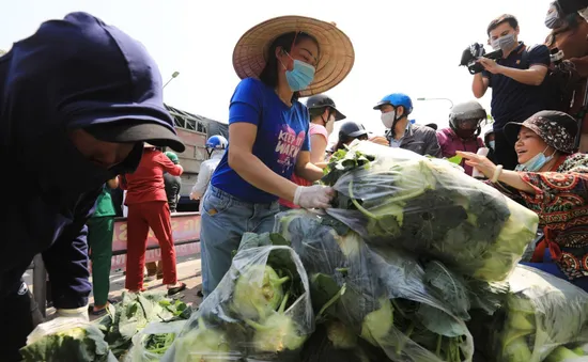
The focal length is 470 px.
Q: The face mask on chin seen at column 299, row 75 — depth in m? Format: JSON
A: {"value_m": 2.08}
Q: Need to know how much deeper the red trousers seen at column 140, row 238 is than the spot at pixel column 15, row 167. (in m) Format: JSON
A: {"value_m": 2.68}
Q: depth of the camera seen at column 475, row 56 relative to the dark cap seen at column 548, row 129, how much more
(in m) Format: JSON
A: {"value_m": 0.94}
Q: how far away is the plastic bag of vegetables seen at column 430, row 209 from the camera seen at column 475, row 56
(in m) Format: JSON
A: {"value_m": 2.26}
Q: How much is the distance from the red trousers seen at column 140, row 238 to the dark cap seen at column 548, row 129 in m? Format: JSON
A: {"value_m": 3.22}
